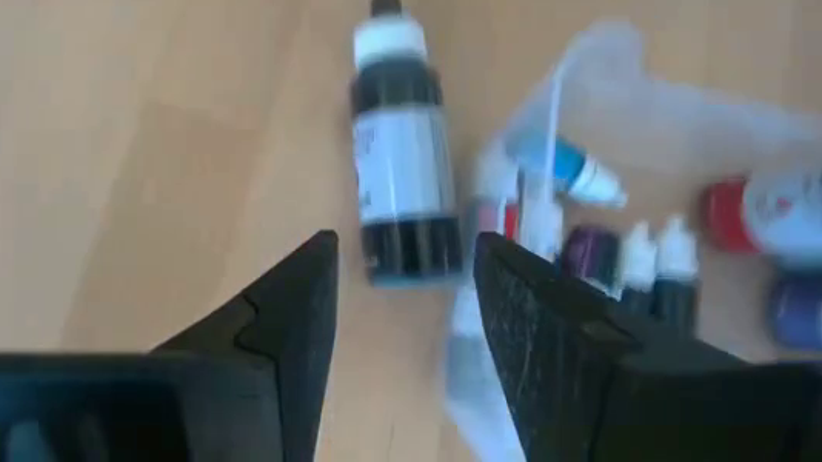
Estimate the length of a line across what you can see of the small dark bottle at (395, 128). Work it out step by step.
Physical size ≈ 3.3 cm
Opposite edges: (353, 133), (444, 124)
Size in the image = sqrt((444 - 353)^2 + (133 - 124)^2) = 91 px
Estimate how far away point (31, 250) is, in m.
0.172
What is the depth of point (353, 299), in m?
0.188
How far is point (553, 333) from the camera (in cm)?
7.5
